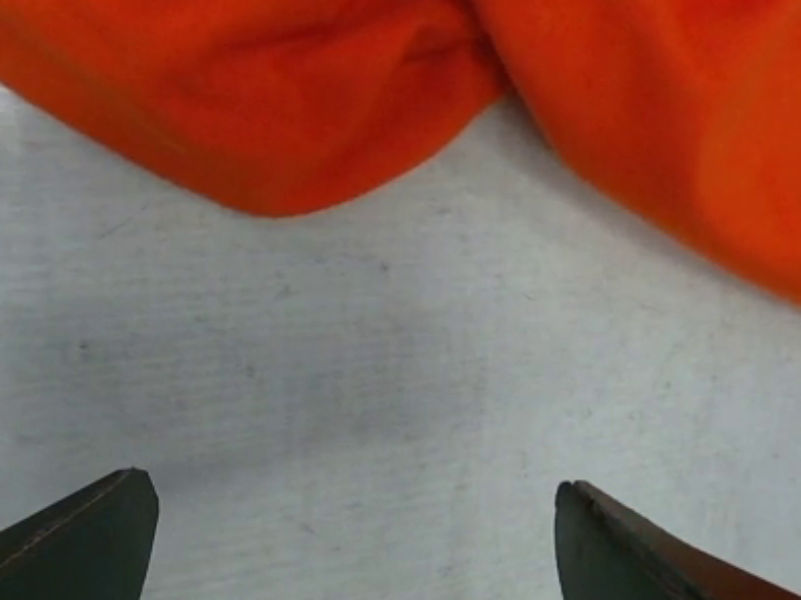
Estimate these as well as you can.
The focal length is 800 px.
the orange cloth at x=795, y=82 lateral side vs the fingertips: Right.
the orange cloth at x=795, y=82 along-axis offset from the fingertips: 4 inches.
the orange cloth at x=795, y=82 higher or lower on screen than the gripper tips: Higher.
